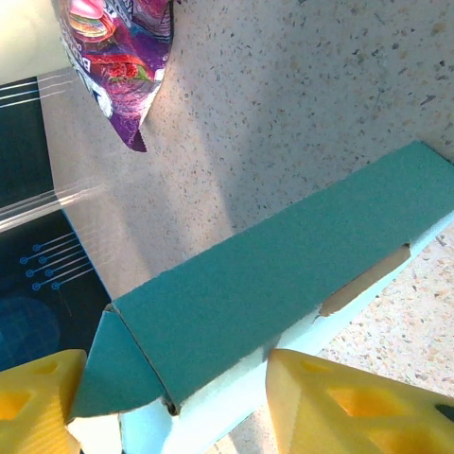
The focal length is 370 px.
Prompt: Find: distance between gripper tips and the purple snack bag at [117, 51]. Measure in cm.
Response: Close to 23.7 cm.

